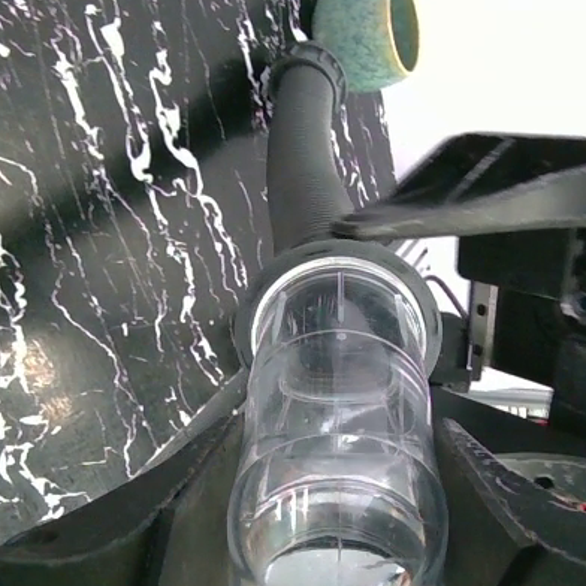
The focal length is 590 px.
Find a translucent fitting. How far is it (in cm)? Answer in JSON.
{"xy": [338, 509], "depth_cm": 10.7}
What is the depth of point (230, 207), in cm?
47.2
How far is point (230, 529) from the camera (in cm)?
11.4
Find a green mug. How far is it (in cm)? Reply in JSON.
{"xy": [365, 24], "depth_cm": 53.2}
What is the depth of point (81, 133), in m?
0.34
